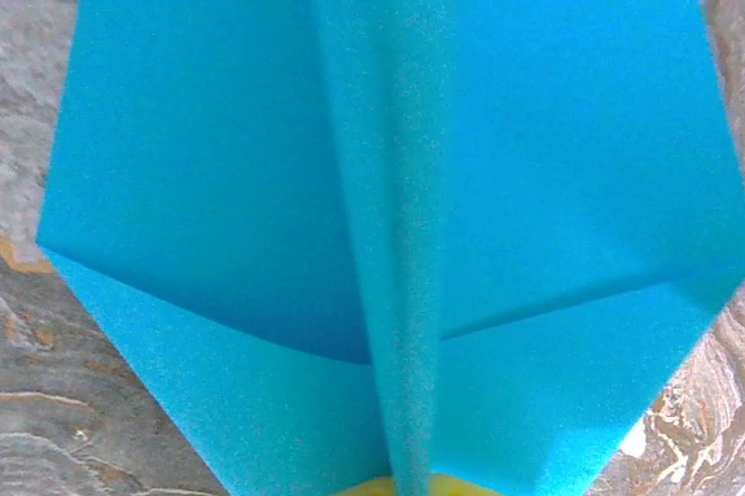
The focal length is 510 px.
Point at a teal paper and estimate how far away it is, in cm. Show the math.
Pixel: (458, 262)
Edges: (69, 282), (739, 282)
Apparent size = 739 − 69 = 670 px
Actual size ≈ 9.7 cm
Depth = focal length × actual size / apparent size = 510 × 9.7 / 670 = 7.4 cm
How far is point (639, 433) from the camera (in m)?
0.123
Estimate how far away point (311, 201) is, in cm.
6.8
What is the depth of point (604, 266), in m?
0.075
